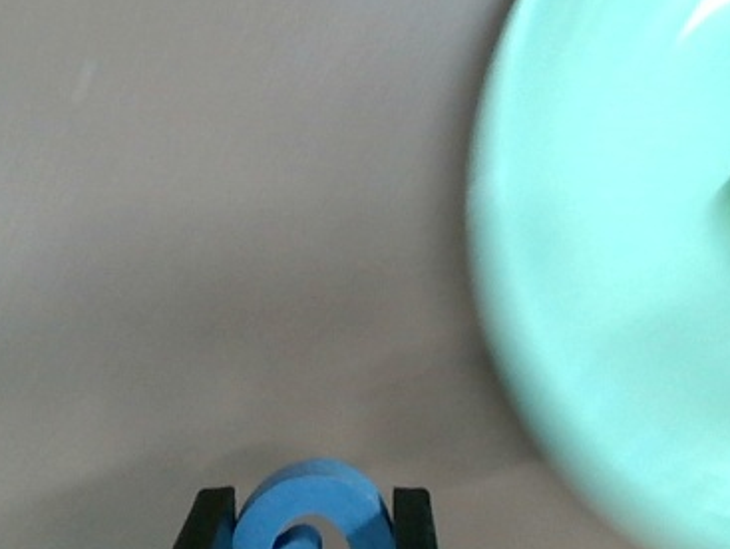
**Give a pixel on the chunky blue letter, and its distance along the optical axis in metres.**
(313, 544), 0.15 meters

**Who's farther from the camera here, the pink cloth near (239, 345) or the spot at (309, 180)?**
Pink cloth not visible.

